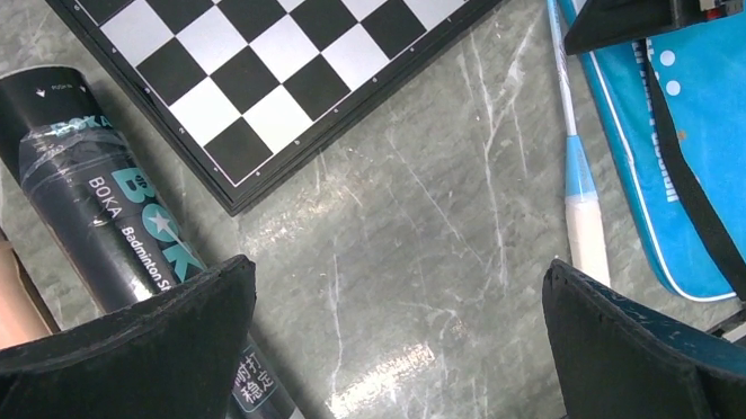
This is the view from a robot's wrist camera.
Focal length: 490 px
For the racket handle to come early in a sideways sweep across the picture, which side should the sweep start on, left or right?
right

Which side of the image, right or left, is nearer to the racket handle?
right

